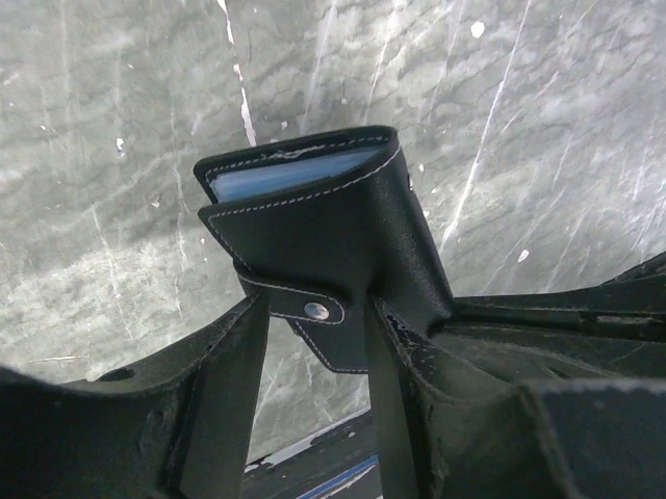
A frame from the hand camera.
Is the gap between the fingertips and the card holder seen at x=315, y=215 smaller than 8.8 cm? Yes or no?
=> Yes.
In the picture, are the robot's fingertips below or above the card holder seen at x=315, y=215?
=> Below.
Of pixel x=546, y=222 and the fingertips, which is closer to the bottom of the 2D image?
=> The fingertips.
